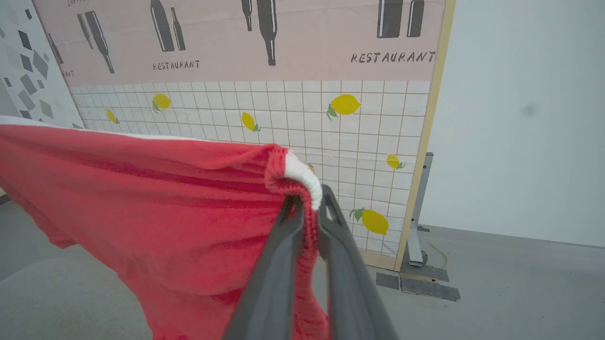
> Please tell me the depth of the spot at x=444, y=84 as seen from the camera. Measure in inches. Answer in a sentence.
From where the picture was taken, the spot at x=444, y=84 is about 24.9 in away.
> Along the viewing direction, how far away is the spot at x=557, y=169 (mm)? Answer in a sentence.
The z-distance from the camera to the spot at x=557, y=169 is 642 mm.
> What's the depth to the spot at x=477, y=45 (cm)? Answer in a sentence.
Seen from the camera, the spot at x=477, y=45 lies at a depth of 57.3 cm.
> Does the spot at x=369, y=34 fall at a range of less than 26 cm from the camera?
no
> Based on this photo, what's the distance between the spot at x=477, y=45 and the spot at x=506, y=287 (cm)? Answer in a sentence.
The estimated distance from the spot at x=506, y=287 to the spot at x=477, y=45 is 70.4 cm.
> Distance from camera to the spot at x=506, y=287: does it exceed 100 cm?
no
